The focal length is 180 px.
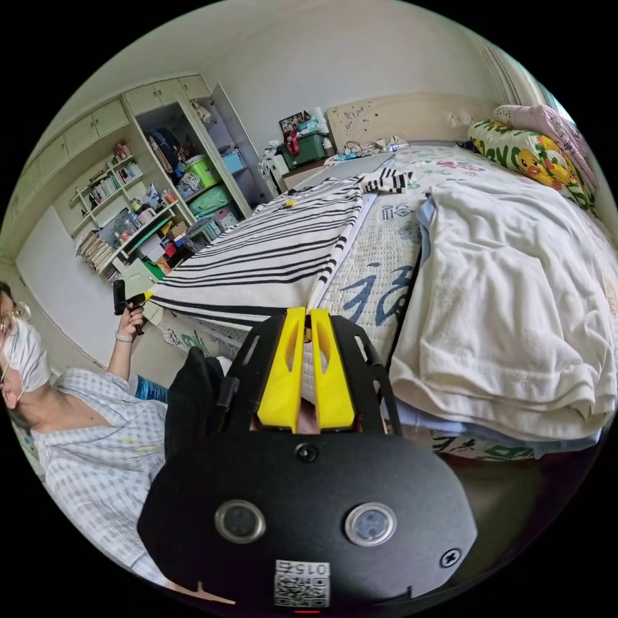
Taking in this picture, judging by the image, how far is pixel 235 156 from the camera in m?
2.281

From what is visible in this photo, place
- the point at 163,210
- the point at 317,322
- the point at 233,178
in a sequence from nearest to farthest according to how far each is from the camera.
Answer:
the point at 317,322
the point at 163,210
the point at 233,178

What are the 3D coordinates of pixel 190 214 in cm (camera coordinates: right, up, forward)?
(-162.9, 135.8, 199.9)

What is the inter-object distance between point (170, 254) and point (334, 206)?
2.719 m

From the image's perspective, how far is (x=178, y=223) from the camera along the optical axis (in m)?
2.001

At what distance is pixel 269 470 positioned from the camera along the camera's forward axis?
0.039m

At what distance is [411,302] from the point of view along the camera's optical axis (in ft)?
0.610

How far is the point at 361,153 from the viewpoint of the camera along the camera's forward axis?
138.5 centimetres

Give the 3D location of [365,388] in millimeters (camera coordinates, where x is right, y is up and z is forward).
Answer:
(24, -31, 68)

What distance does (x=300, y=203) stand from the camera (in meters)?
0.627

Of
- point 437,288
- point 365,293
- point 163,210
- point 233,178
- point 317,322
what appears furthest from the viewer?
point 233,178

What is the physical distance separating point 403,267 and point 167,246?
2994 mm

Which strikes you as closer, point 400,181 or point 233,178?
point 400,181

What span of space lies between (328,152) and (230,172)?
5.378ft

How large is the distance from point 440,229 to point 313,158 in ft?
8.172

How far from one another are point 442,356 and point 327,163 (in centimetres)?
212.8

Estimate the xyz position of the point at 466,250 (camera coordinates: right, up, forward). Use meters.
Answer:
(0.194, 0.075, 0.163)

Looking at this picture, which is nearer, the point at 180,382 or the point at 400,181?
the point at 180,382

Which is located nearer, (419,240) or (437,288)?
(437,288)

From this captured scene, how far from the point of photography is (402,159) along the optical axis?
2.732 feet

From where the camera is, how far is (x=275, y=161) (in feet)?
6.276

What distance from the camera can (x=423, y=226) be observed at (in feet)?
0.853

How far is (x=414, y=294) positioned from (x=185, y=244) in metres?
2.416
